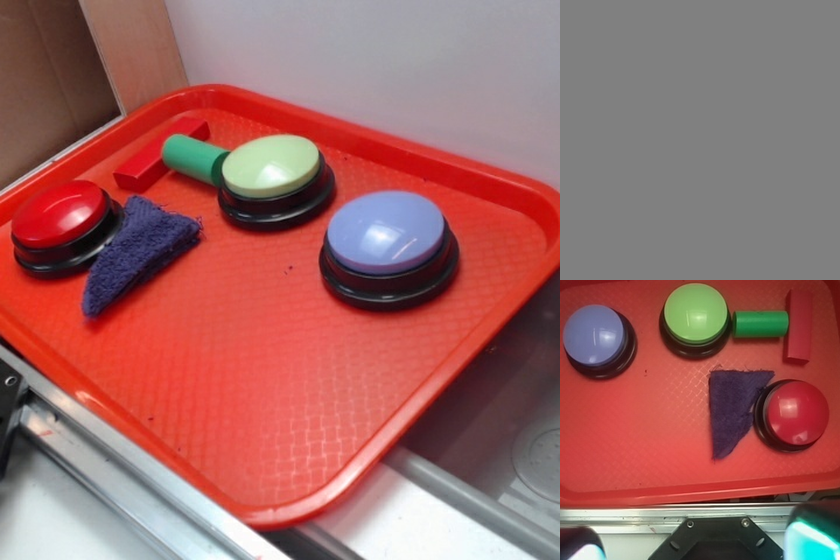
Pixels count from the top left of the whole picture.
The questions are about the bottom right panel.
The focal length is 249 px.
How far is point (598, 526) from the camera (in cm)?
29.3
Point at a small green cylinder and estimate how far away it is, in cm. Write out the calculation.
Pixel: (760, 324)
Endpoints: (761, 311), (761, 338)
Size in the image = 338 − 311 = 27 px
Real size ≈ 3.1 cm
Depth = focal length × real size ÷ size in the image = 249 × 3.1 ÷ 27 = 28.6 cm
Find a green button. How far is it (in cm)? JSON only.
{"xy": [695, 315], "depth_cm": 27.6}
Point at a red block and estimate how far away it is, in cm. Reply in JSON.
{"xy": [798, 315], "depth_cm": 29.6}
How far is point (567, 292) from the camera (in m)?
0.31
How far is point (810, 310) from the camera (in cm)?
29.7
